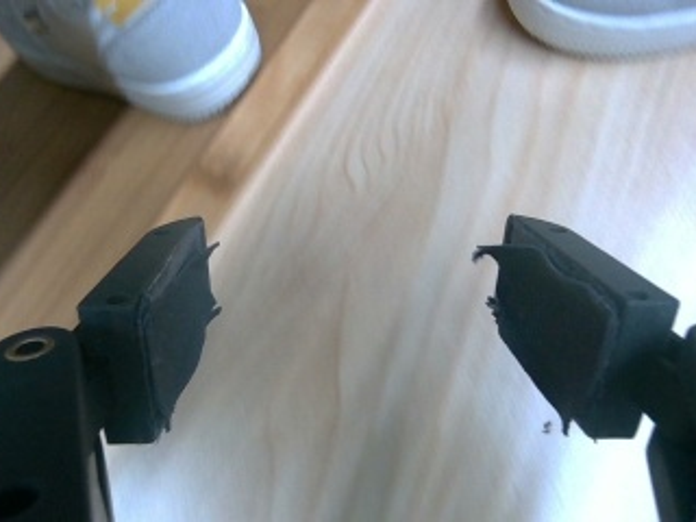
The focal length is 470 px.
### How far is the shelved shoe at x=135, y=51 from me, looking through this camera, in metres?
0.170

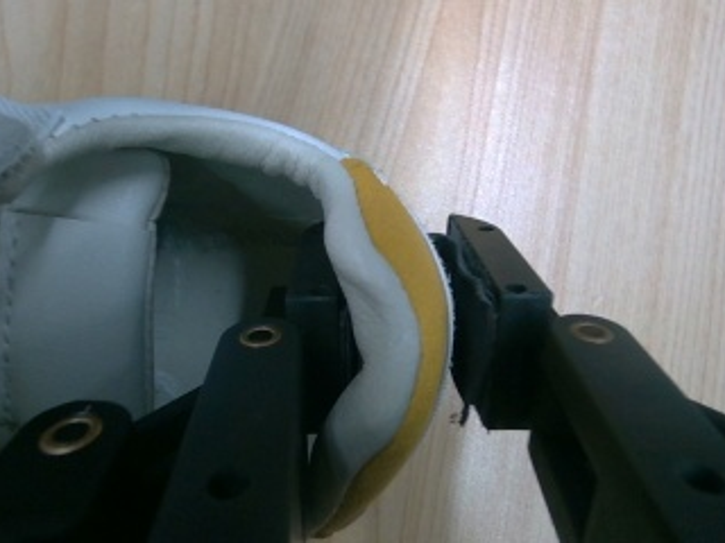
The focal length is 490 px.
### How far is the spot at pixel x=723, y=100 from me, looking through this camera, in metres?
0.140

